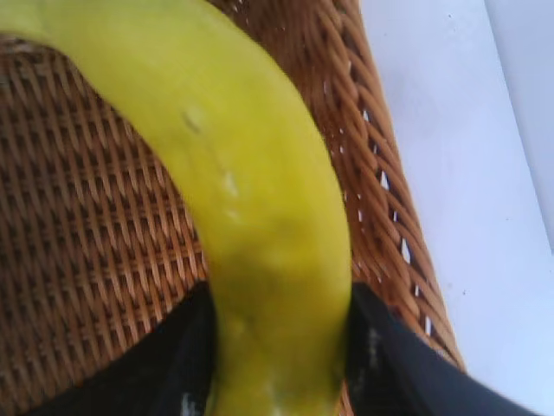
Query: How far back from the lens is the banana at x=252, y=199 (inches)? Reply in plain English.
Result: The depth of the banana at x=252, y=199 is 3.7in.
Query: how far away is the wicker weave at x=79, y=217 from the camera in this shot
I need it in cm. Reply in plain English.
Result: The distance between the lens and the wicker weave at x=79, y=217 is 16.5cm.
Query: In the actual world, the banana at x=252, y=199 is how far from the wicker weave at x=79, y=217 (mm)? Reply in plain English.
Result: From the banana at x=252, y=199 to the wicker weave at x=79, y=217 it is 99mm.
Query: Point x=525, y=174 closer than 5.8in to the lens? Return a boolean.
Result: False
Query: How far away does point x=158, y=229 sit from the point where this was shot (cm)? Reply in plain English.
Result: In camera coordinates, point x=158, y=229 has a depth of 17.7cm.
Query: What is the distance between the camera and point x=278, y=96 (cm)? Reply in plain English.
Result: The distance from the camera to point x=278, y=96 is 9.2cm.
